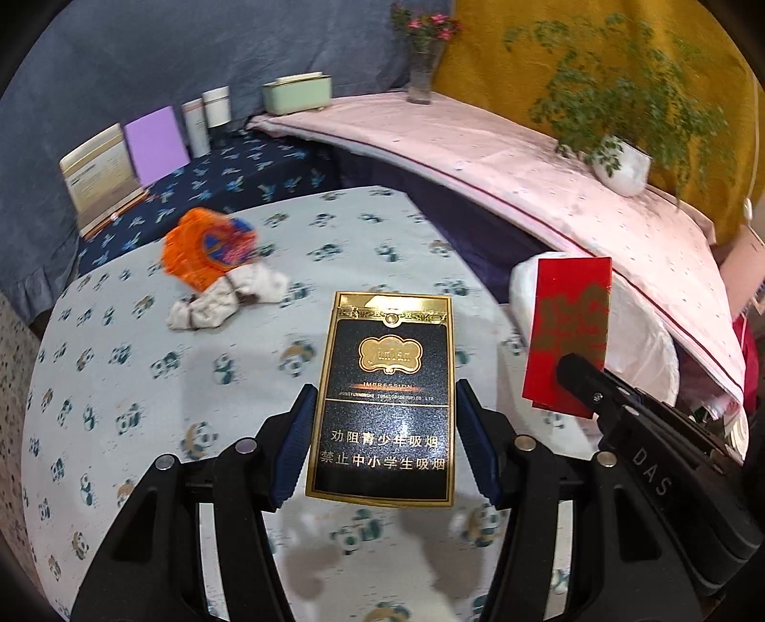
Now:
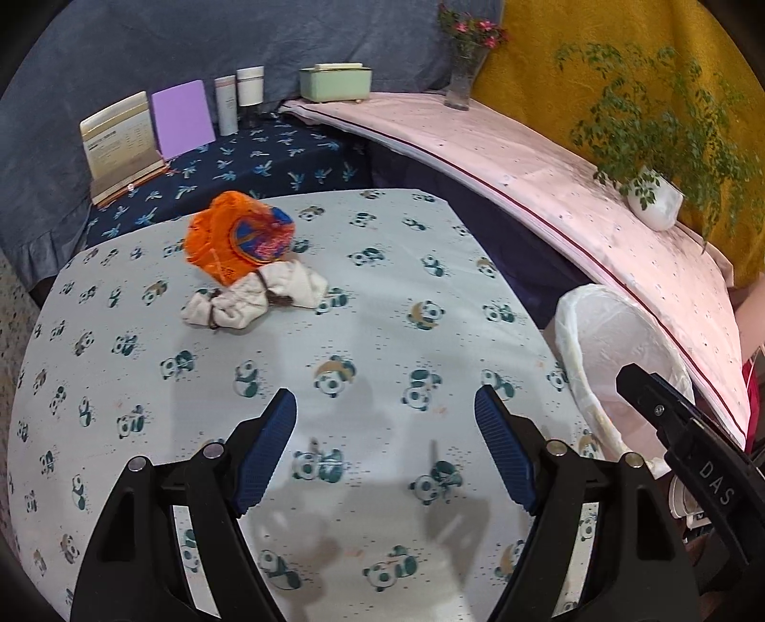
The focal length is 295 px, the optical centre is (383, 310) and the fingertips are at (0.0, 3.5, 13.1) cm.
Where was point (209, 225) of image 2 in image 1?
[180, 240]
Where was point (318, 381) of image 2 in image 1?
[283, 364]
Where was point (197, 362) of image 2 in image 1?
[182, 360]
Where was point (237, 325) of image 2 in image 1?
[213, 324]
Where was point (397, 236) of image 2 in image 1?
[354, 231]
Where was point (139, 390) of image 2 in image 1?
[134, 391]
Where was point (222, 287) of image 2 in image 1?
[197, 293]
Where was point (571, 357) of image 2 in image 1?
[527, 322]
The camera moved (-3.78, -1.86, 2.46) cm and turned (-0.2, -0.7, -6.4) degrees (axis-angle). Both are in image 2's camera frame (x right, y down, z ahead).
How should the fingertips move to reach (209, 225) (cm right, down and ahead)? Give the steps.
Match in image 1: (180, 240)
Lens distortion: too large to triangulate
Depth by eye: about 19.1 cm
Right of the camera: about -13.3 cm
Down from the camera: about -6.5 cm
Offset = (right, down, depth) - fingertips = (-13.3, -6.5, 19.1) - (0.0, 3.5, 13.1) = (-13.3, -10.0, 6.0) cm
Would the fingertips close on that exact spot? no
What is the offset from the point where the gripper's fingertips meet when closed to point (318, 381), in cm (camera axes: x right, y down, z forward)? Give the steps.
Match in image 1: (283, 364)
Lens distortion: too large to triangulate
Depth by eye: about 21.9 cm
Right of the camera: about -5.0 cm
Down from the camera: about 5.4 cm
Offset = (right, down, depth) - fingertips = (-5.0, 5.4, 21.9) - (0.0, 3.5, 13.1) = (-5.0, 1.9, 8.8) cm
Would the fingertips close on that exact spot? no
